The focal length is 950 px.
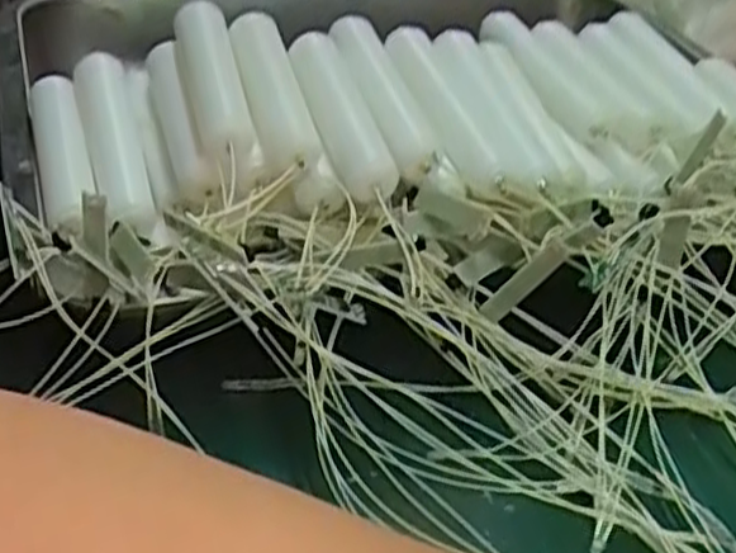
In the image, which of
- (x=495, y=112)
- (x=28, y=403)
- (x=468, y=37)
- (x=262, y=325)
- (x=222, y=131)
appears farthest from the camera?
(x=468, y=37)

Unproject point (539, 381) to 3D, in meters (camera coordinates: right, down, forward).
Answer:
(0.060, 0.037, 0.335)

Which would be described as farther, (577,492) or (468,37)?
(468,37)

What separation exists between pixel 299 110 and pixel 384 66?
53mm

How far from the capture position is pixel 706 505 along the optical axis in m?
0.304

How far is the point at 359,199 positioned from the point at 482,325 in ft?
0.192

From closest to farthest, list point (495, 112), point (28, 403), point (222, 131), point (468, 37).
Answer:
point (28, 403)
point (222, 131)
point (495, 112)
point (468, 37)

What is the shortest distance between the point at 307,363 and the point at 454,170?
9.6 cm

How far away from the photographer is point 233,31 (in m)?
0.394

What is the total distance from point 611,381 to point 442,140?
10.5 centimetres

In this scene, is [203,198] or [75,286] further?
[203,198]

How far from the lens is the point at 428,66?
1.279 feet

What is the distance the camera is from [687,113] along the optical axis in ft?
1.328

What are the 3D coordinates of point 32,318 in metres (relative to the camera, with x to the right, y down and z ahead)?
(-0.106, 0.013, 0.297)

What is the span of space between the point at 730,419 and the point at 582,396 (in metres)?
0.052

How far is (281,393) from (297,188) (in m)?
0.073

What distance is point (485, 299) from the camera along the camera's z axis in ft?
1.066

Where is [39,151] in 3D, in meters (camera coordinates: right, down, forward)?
(-0.146, -0.056, 0.421)

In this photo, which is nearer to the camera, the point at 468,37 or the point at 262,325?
the point at 262,325

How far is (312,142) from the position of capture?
1.066 feet

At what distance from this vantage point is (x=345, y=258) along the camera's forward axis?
297 millimetres

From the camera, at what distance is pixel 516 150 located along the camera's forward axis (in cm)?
35.5

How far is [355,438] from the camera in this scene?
306mm
